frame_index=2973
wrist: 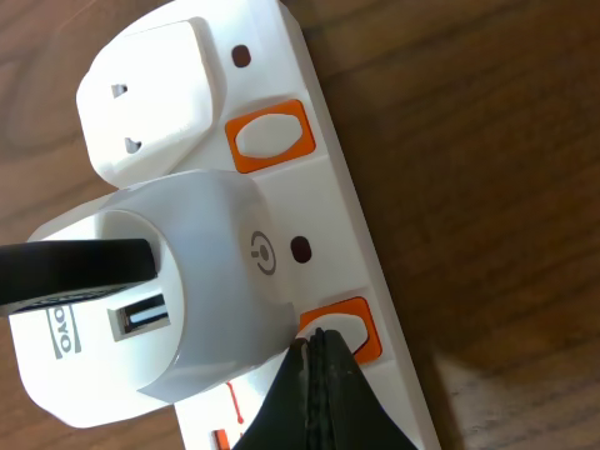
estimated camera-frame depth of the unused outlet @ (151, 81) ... 11.6 cm
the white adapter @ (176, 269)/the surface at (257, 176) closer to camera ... the white adapter @ (176, 269)
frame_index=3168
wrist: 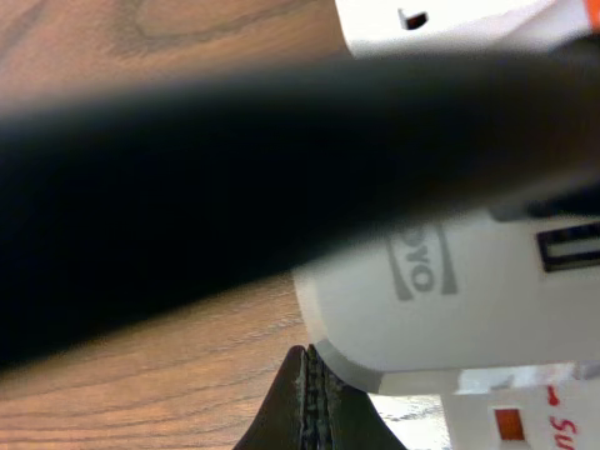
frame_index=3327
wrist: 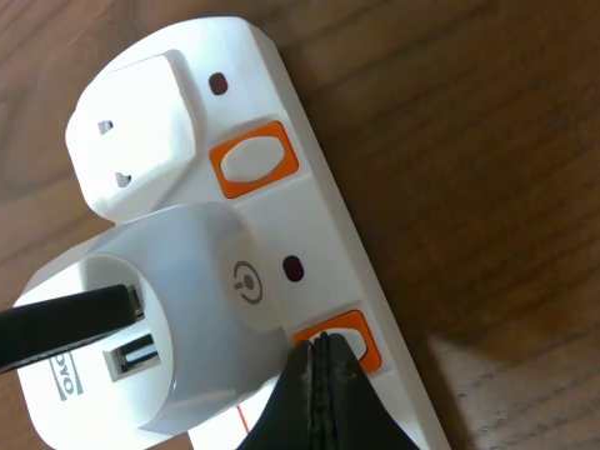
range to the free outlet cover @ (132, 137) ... 11.9 cm
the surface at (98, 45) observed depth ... 16.4 cm
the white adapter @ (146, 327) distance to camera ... 8.0 cm
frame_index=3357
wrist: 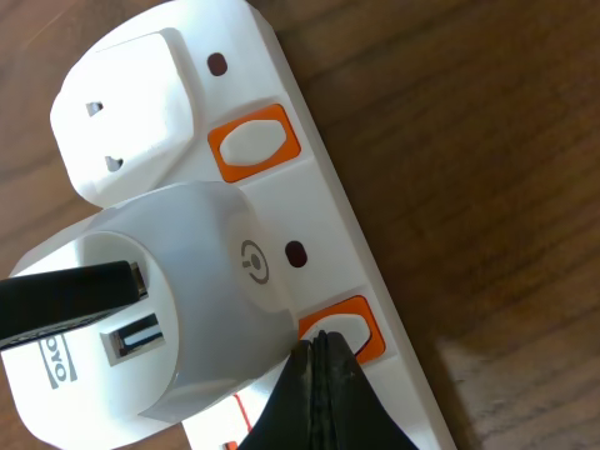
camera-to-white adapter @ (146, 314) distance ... 7.7 cm
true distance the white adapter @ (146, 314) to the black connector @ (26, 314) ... 2.2 cm
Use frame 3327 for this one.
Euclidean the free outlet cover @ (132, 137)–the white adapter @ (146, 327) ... 6.3 cm
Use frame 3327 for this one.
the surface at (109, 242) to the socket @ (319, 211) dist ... 5.1 cm
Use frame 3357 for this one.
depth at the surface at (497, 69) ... 10.7 cm
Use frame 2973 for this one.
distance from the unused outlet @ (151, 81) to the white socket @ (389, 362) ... 10.0 cm
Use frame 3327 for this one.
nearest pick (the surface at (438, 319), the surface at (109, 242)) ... the surface at (109, 242)
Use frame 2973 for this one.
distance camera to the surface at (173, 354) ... 7.7 cm
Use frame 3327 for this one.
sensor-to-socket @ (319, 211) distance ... 10.7 cm
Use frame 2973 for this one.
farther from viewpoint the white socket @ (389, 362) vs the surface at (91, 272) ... the white socket @ (389, 362)
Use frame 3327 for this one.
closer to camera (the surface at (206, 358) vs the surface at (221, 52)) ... the surface at (206, 358)
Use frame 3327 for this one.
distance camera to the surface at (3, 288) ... 19.4 cm
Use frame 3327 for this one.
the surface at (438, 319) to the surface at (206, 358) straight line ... 6.6 cm
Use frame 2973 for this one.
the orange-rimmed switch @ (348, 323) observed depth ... 10.2 cm
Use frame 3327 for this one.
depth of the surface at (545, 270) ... 10.2 cm
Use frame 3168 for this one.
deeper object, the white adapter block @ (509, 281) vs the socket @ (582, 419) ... the socket
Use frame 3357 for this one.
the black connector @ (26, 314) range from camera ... 5.9 cm
